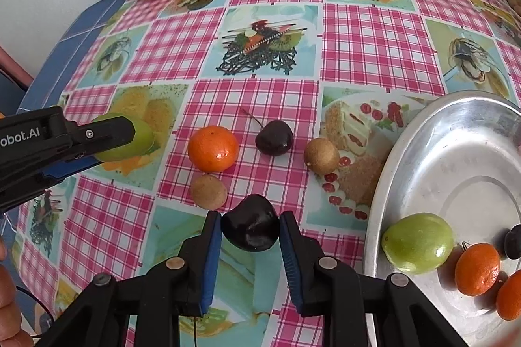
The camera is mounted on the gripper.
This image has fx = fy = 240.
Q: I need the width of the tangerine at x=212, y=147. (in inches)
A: Something like 1.5in.
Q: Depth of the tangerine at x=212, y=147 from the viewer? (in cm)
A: The camera is 16.8cm from the tangerine at x=212, y=147.
